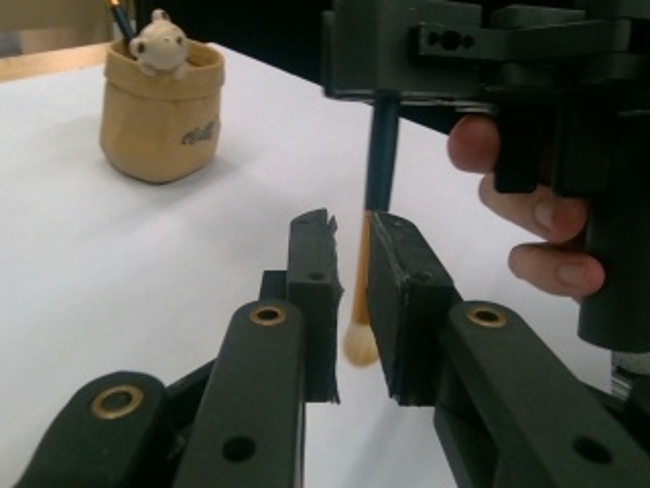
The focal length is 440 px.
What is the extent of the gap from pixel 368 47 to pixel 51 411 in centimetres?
17.4

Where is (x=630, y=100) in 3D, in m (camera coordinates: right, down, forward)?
(0.084, -0.040, 0.125)

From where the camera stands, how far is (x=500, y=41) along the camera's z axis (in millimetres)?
117

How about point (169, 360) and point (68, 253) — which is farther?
point (68, 253)

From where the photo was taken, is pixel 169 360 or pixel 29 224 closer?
pixel 169 360

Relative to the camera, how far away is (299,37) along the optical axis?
949mm

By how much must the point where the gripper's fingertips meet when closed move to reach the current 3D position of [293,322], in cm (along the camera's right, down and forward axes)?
(-1.0, 1.1, -4.1)

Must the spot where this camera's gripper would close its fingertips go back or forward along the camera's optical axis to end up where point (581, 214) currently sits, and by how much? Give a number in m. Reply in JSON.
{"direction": "forward", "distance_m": 0.044}

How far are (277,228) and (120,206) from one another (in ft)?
0.33

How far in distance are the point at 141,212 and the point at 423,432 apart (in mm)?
205

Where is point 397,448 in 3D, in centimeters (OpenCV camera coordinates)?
(3.1, 8.8, 19.0)

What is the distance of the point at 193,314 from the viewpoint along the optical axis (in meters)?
0.22

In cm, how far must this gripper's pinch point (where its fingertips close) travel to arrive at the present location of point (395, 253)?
2.5

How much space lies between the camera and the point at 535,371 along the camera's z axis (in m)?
0.06

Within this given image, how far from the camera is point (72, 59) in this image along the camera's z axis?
47.6 cm

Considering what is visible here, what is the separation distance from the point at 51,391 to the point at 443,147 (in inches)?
15.54

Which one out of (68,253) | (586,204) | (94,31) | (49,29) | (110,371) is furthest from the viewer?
(94,31)

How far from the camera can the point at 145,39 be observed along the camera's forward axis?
0.784 feet

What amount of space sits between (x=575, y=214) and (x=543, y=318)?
14.6 centimetres

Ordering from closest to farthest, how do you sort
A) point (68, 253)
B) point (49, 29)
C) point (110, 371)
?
1. point (110, 371)
2. point (68, 253)
3. point (49, 29)

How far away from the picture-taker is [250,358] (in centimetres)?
6.3

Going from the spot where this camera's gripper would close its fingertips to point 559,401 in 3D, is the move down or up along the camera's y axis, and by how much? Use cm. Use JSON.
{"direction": "down", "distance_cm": 1.8}

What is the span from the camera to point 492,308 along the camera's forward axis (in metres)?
0.08

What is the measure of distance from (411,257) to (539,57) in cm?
7.0

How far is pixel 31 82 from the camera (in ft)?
1.23

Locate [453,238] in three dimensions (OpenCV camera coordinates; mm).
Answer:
(94, -4, 328)

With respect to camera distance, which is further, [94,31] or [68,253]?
[94,31]
